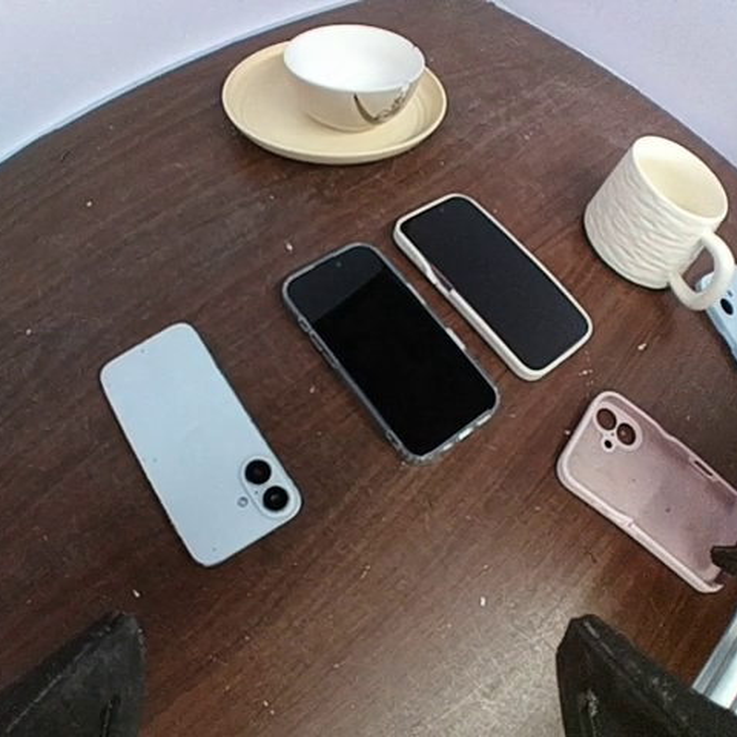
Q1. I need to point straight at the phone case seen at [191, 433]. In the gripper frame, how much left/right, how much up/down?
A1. left by 9.4 centimetres; down by 6.0 centimetres

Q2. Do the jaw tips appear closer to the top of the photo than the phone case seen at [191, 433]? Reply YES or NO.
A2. NO

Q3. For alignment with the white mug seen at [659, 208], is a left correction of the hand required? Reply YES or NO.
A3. NO

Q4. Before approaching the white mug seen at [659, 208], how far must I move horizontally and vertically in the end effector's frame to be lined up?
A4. right by 21.7 centimetres; up by 7.4 centimetres

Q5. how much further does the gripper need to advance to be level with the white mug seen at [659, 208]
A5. 27.0 centimetres

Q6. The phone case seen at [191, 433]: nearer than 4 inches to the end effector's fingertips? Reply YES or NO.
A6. NO

